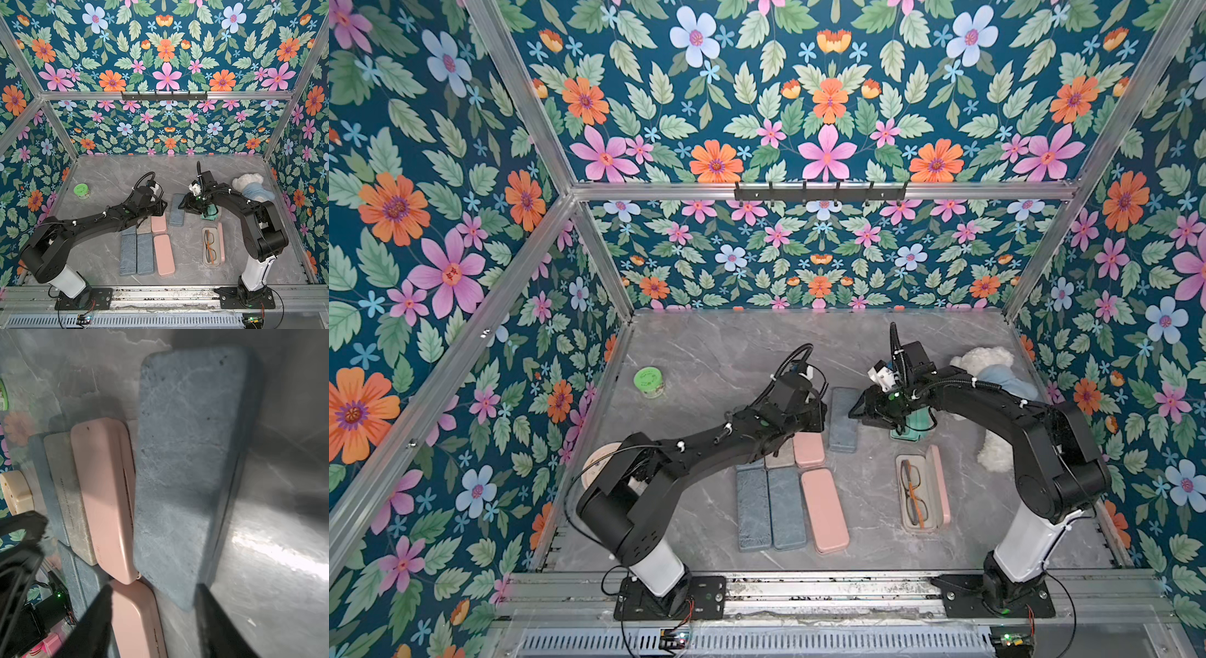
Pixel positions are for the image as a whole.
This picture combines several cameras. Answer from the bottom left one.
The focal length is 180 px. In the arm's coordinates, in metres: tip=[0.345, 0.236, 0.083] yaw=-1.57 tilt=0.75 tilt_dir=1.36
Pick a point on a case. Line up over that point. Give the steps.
Case: pixel (185, 472)
Spot straight below the gripper: (187, 556)
Gap right in the picture ~ -0.005 m
Gap up in the picture ~ 0.053 m
Picture right, in the arm's axes = (cos(yaw), sin(yaw)) = (cos(-1.57), sin(-1.57)) = (0.001, -1.000)
Picture up, in the arm's axes = (-sin(yaw), cos(yaw)) = (1.000, 0.001)
Move = gap right * picture right + gap up * picture up = -0.005 * (0.001, -1.000) + 0.053 * (1.000, 0.001) = (0.053, 0.005) m
Target = tip + move = (0.345, 0.236) + (0.053, 0.005) = (0.398, 0.241) m
Distance to move = sqrt(0.053**2 + 0.005**2) = 0.053 m
Lined up before the move (within 0.02 m)? 0.053 >= 0.02, so no
